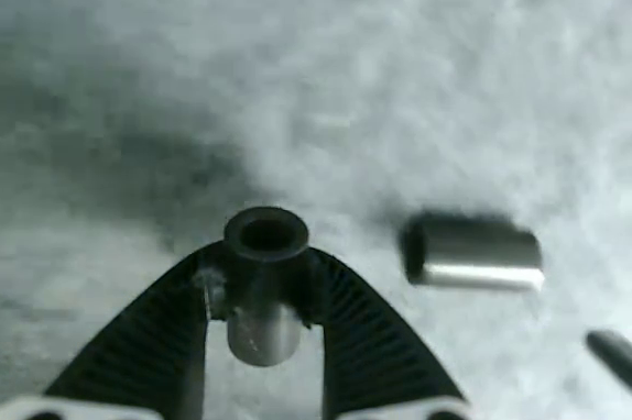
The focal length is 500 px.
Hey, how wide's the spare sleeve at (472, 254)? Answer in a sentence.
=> To grasp the spare sleeve at (472, 254), the gripper must open about 19 millimetres.
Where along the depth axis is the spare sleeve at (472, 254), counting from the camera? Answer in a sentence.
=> The depth at the spare sleeve at (472, 254) is 128 millimetres.
